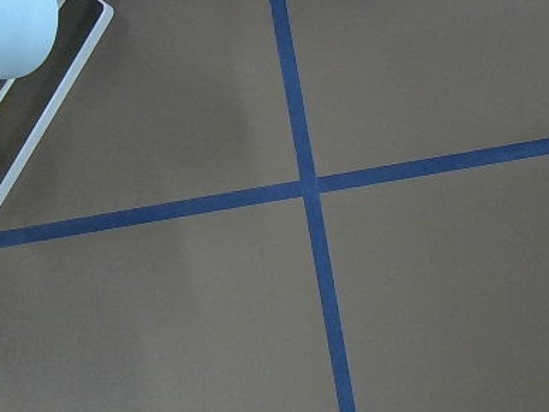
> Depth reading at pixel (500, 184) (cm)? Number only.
39.7
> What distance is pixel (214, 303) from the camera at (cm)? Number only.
41.7
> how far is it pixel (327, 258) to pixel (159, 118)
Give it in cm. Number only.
13.5
